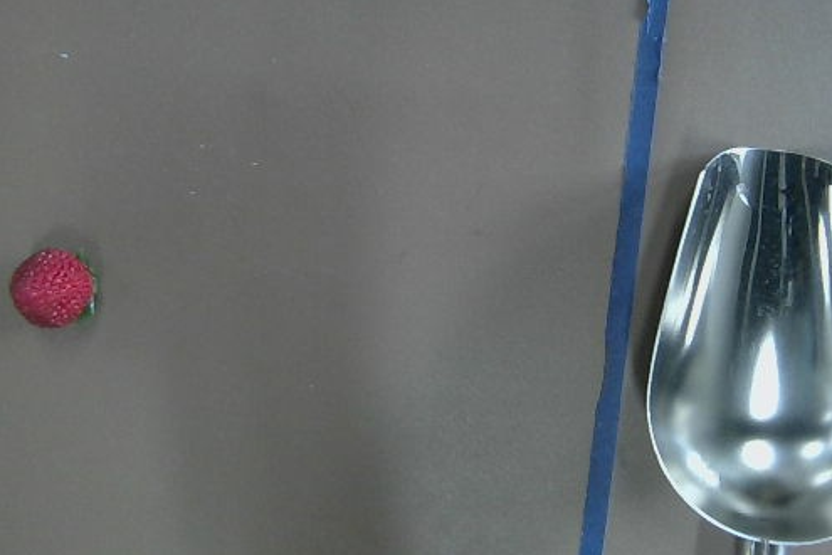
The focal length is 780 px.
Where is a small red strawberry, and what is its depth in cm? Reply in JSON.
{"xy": [52, 285], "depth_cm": 31.1}
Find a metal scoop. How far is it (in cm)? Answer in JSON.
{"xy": [780, 377], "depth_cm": 30.2}
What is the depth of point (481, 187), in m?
0.320
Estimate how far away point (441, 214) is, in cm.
32.2
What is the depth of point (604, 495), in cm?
33.0
